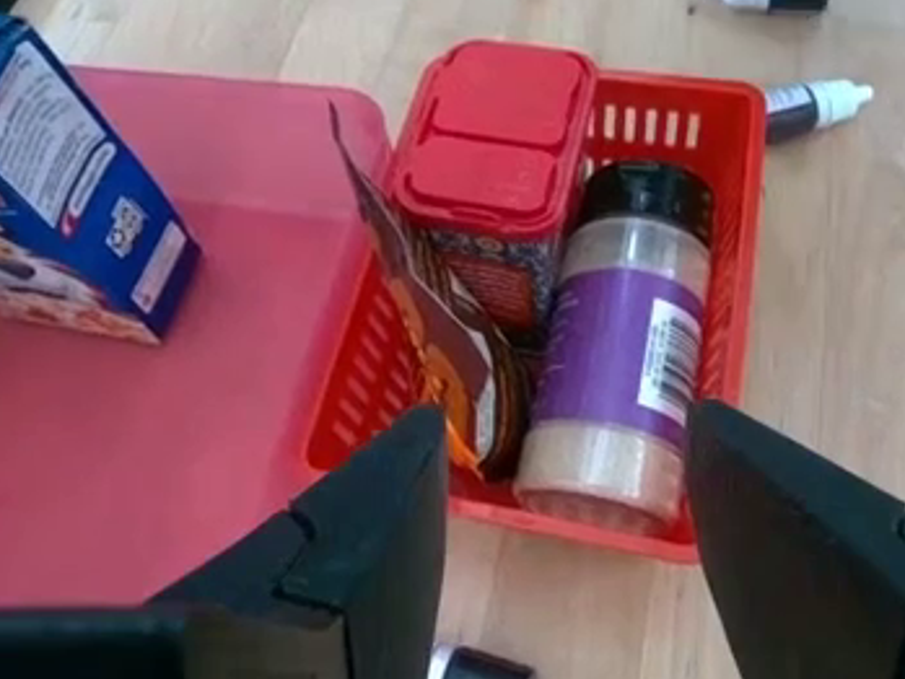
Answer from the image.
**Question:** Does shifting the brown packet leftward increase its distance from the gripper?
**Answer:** Yes

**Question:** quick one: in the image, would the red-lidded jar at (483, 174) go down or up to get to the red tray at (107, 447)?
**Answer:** down

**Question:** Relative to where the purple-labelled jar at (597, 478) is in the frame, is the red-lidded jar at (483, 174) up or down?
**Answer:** up

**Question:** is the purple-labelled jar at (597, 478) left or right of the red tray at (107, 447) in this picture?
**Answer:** right

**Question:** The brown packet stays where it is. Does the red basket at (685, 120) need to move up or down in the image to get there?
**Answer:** down

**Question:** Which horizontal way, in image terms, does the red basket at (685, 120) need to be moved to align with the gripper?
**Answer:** left

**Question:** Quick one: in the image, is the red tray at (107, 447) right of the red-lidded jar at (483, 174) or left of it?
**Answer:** left

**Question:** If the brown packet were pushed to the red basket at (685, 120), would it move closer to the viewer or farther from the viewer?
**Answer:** farther

